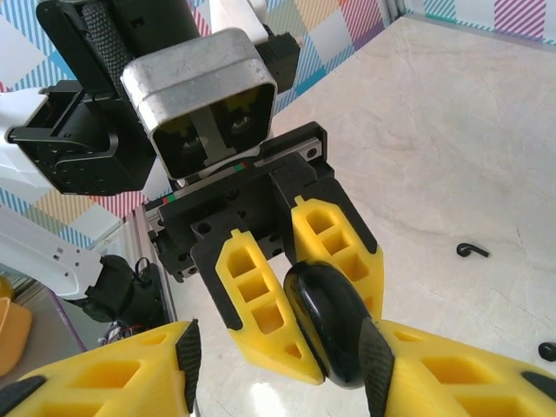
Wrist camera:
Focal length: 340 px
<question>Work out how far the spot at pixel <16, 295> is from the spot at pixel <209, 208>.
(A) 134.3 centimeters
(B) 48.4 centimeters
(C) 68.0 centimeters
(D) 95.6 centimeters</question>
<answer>(D) 95.6 centimeters</answer>
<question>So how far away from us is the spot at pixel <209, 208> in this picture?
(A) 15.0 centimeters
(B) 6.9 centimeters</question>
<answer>(A) 15.0 centimeters</answer>
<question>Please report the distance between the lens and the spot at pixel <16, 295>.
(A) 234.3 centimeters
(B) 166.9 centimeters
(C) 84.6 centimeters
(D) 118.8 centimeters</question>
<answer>(C) 84.6 centimeters</answer>
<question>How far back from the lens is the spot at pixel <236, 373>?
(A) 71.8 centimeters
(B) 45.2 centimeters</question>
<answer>(B) 45.2 centimeters</answer>
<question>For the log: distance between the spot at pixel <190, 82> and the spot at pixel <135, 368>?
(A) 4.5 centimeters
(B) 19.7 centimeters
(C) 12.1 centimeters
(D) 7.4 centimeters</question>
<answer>(D) 7.4 centimeters</answer>
